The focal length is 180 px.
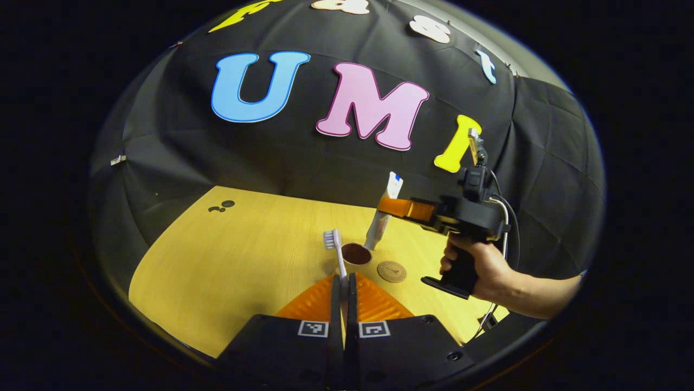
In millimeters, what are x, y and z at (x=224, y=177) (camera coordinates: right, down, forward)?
(-492, -105, 571)

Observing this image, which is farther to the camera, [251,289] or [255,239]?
[255,239]

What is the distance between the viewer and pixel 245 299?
25.9 cm

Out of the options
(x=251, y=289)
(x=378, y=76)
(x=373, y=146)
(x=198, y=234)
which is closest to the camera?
(x=251, y=289)

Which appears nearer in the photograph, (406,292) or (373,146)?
(406,292)

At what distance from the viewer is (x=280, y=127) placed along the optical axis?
49.5 centimetres

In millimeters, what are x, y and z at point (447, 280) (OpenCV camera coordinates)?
(132, 119, 175)

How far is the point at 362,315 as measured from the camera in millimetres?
77

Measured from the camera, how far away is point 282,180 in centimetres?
63.3

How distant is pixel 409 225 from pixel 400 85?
2.087ft

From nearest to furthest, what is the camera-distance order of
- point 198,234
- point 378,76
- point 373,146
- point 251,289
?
point 251,289 < point 198,234 < point 378,76 < point 373,146

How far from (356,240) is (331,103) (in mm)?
509

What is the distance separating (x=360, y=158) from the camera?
617 mm

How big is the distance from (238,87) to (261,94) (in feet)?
0.305

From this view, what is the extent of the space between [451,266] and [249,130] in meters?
0.655

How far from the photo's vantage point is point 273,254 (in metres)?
0.404

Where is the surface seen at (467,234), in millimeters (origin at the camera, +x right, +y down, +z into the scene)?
(146, 46, 167)

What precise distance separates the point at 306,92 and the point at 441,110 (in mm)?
507

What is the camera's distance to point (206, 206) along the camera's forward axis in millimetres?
478

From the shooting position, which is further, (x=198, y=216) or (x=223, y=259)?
(x=198, y=216)

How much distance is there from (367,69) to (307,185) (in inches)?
21.05

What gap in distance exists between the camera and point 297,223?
0.553 m

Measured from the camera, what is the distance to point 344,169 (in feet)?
2.090
